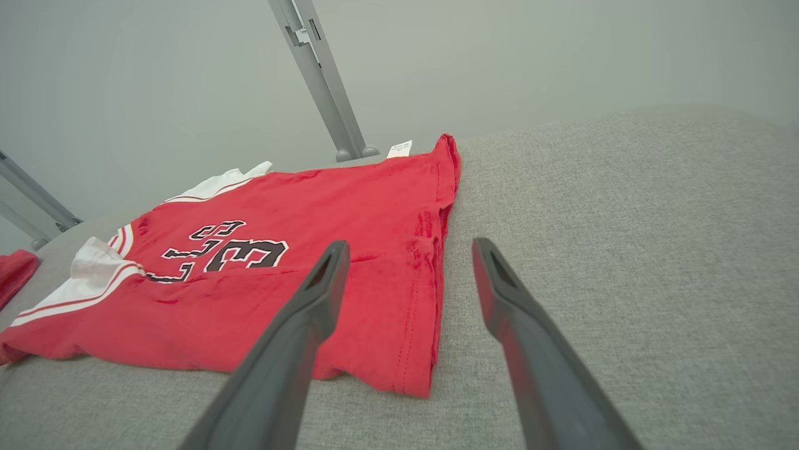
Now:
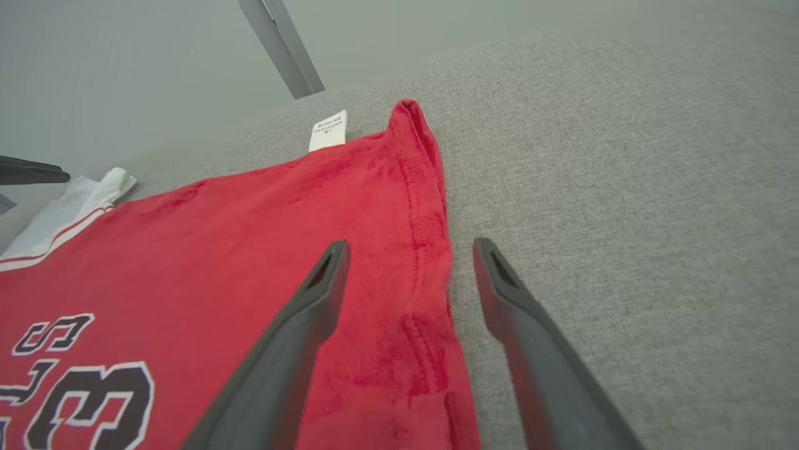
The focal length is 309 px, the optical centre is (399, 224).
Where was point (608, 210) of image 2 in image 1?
[602, 312]
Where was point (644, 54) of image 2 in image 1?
[647, 168]
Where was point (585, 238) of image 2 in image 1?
[582, 334]
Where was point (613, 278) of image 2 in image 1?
[600, 371]
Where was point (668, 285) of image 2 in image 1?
[642, 383]
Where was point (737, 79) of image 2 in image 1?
[724, 203]
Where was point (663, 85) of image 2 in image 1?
[660, 201]
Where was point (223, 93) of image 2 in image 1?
[274, 139]
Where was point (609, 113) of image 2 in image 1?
[612, 223]
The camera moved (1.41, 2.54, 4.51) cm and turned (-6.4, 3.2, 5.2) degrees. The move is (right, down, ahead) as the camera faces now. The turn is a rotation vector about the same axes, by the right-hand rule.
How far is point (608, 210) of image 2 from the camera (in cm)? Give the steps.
Same point in image 1: (602, 312)
Lens distortion: small
With the camera's turn undone = (602, 312) rotated by (6.4, -3.2, -5.2) degrees = (579, 257)
Disparity in y = 257 - 210 = 47 px
Pixels from centre = 257 - 224 = 33 px
Depth = (focal length * move down - pixels from centre * move ahead) / disparity = (309 * 2.54 - 33 * 4.51) / 47 = (784.86 - 148.83) / 47 = 636.03 / 47 = 13.5 cm
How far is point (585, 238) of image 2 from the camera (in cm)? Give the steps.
Same point in image 1: (582, 334)
Lens distortion: small
With the camera's turn undone = (582, 334) rotated by (6.4, -3.2, -5.2) degrees = (562, 279)
Disparity in y = 279 - 238 = 41 px
Pixels from centre = 279 - 224 = 55 px
Depth = (focal length * move down - pixels from centre * move ahead) / disparity = (309 * 2.54 - 55 * 4.51) / 41 = (784.86 - 248.05) / 41 = 536.81 / 41 = 13.1 cm
